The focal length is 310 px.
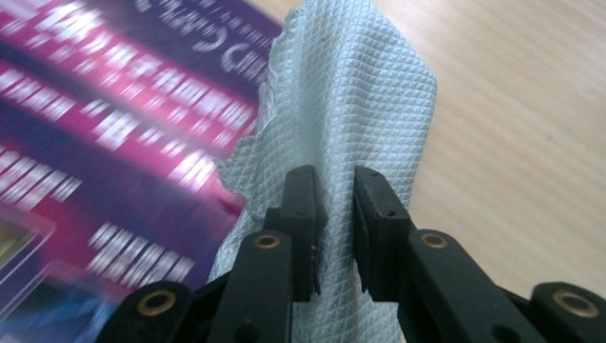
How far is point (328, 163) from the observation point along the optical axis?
8.8cm

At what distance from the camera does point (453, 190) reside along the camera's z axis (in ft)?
0.46

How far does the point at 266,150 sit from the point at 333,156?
2.1cm

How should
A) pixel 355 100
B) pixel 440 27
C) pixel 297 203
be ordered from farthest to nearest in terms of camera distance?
pixel 440 27
pixel 355 100
pixel 297 203

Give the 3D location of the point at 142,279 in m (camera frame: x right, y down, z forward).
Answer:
(-0.051, 0.034, 0.098)

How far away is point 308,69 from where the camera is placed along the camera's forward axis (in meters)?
0.10

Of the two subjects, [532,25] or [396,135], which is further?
[532,25]

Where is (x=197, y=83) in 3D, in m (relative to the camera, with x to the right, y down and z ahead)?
(-0.042, -0.035, 0.123)

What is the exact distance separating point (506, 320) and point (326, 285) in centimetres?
4.2

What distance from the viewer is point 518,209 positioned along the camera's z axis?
0.470ft

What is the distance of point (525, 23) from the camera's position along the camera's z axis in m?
0.19

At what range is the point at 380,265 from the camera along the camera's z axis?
0.233 feet

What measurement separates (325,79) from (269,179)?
3.6 centimetres

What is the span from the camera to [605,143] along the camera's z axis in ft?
0.55

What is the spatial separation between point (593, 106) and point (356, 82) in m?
0.17

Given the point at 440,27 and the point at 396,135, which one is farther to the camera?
the point at 440,27

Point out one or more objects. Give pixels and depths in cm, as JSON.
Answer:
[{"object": "blurred cover", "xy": [107, 143], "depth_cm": 11.0}]

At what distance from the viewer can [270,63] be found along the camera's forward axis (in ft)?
0.35
